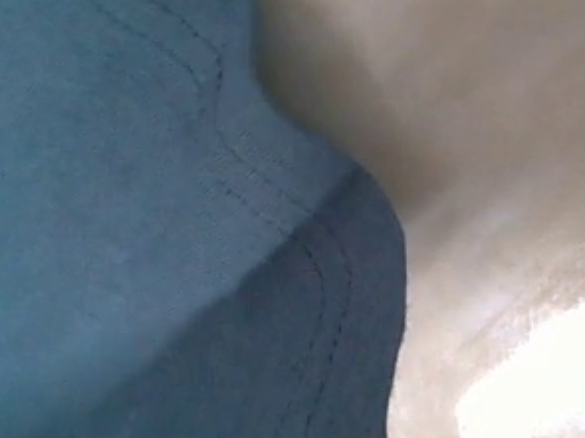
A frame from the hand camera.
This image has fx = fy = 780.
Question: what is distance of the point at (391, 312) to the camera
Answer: 5 inches

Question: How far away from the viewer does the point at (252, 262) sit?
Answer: 5 inches

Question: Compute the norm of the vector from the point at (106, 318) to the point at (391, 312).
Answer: 2 inches

